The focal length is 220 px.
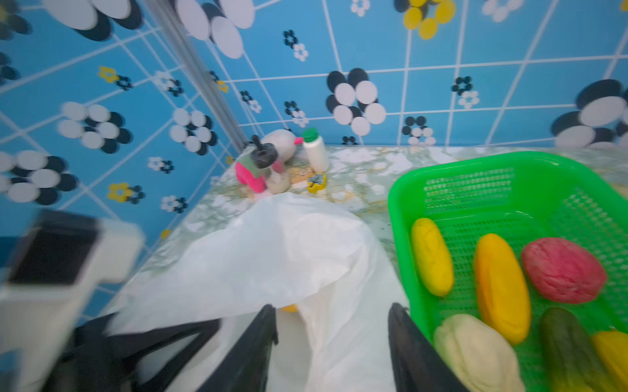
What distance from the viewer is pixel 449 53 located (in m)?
0.44

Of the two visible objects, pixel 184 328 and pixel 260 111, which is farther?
pixel 260 111

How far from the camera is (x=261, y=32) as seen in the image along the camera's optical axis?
53.6 centimetres

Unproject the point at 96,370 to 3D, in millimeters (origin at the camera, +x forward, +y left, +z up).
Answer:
(136, 142, -104)

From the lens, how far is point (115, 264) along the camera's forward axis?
13.7cm

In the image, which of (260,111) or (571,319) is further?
(260,111)

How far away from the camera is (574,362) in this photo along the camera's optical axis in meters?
0.21

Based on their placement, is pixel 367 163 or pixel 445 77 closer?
pixel 445 77

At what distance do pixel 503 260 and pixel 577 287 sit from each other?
0.225ft

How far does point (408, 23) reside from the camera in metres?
0.43

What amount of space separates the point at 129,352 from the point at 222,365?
0.15 meters

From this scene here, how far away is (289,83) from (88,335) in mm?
591

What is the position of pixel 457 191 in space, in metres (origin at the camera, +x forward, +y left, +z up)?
(0.384, -0.232, 0.000)

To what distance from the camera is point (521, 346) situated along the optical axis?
265mm

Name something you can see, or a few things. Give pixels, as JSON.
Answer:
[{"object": "yellow fruit", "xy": [289, 307]}]

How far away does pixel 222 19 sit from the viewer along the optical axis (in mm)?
544

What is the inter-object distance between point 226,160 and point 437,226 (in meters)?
0.74

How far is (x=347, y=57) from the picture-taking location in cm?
50.8
